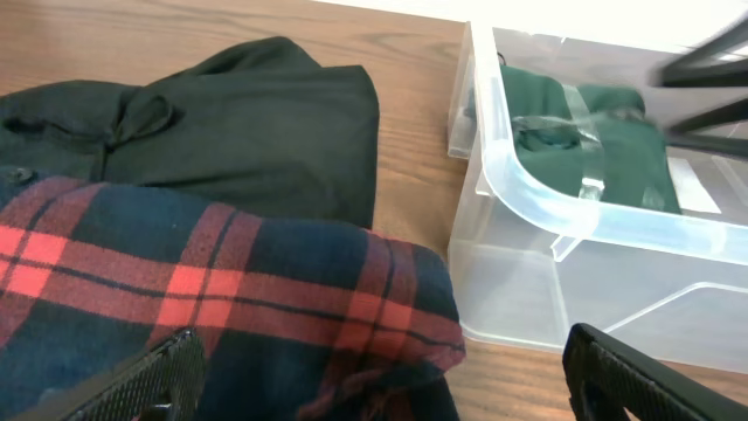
Give the horizontal offset in the image from the fingertips to the plaid cloth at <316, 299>.
A: 0.026 metres to the right
B: 0.026 metres to the left
B
In this picture, the black garment at <248, 132> is left of the gripper or right?
A: right
B: left
B
Would moving the gripper 0.33 metres in its pointing direction leave it still before the black garment at <248, 132>?
A: No
B: Yes
A
how far up or down should you move the gripper, in its own frame, to line up on the black garment at <248, 132> in meters?
0.009 metres up.
how much further forward from the fingertips to the plaid cloth
A: 0.066 metres
B: 0.034 metres
C: 0.125 metres
A
